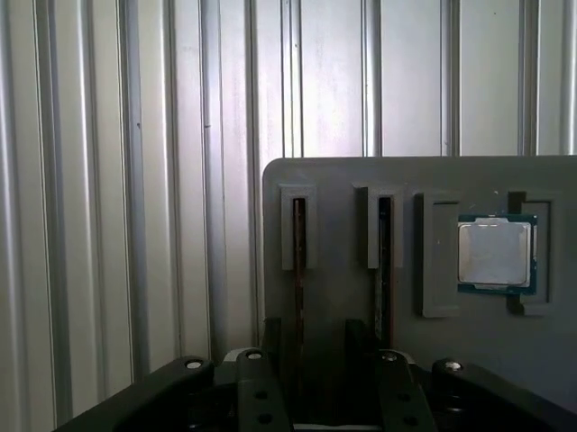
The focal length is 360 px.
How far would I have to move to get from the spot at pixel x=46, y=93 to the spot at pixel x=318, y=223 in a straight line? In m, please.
0.149 m.

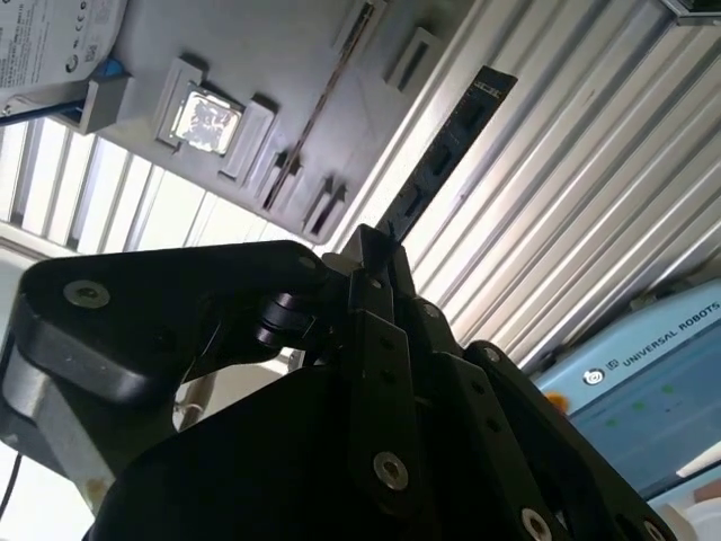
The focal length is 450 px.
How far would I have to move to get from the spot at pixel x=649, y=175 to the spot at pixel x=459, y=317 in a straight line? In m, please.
0.173 m.

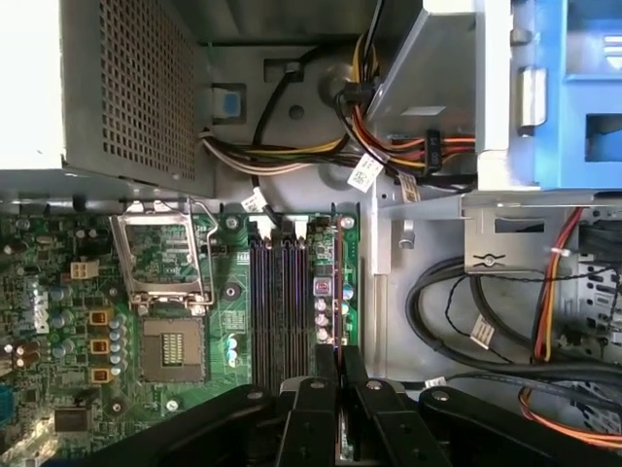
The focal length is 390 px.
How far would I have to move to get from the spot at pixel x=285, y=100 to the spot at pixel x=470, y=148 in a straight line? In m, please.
0.118 m.

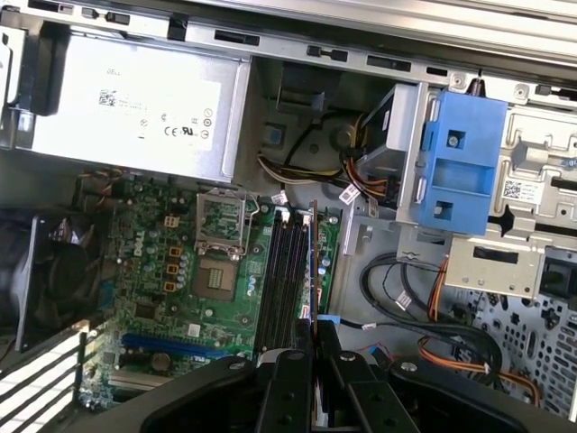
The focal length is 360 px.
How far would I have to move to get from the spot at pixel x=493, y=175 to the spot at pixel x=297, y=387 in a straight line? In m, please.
0.185 m.

